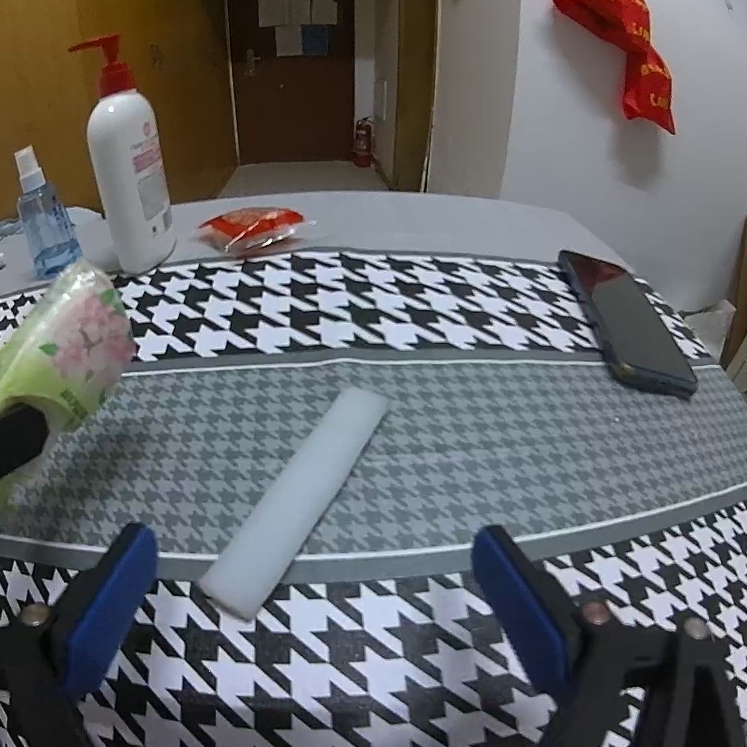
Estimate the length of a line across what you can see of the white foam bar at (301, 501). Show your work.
True size ≈ 2.2 cm
Edge pixels: (274, 481), (320, 515)
Size in the image = √((320 − 274)² + (515 − 481)²) = 57 px
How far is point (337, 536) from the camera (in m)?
0.150
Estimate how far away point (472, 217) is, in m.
0.363
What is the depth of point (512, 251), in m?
0.313
